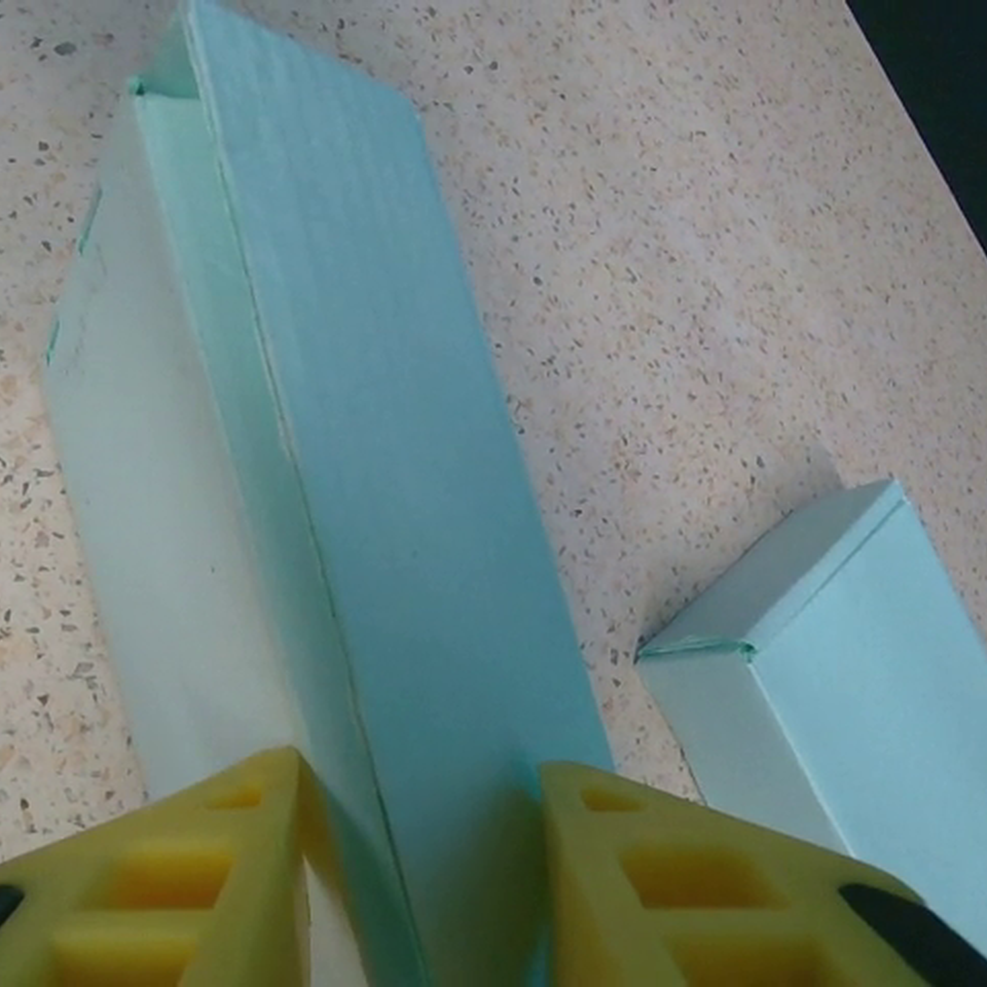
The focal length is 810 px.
What advance is still needed to bring the fingertips level with the thin teal paper box at (831, 698)? A rough figure will do. Reply in plain English. The approach depth from the fingertips to the thin teal paper box at (831, 698) is about 11 cm.
sideways offset the thin teal paper box at (831, 698) vs gripper
A rough figure will do. Reply in plain English. The side offset from the fingertips to the thin teal paper box at (831, 698) works out to 12 cm to the right.
